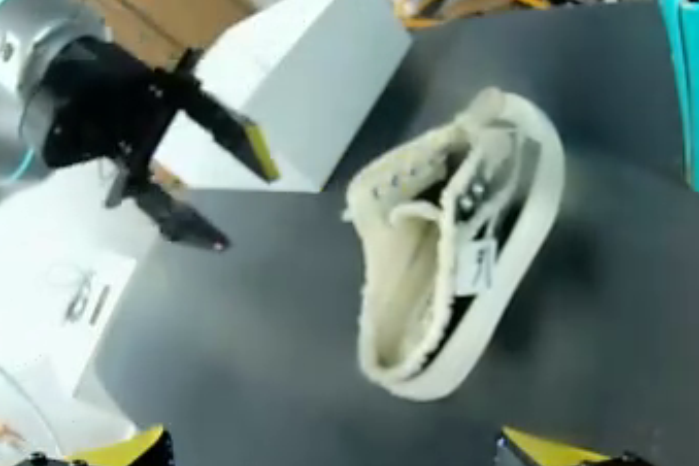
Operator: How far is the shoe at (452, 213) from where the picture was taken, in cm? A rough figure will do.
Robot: In this image, the depth of the shoe at (452, 213) is roughly 25 centimeters.
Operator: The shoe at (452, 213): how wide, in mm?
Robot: The width across the shoe at (452, 213) works out to 137 millimeters.
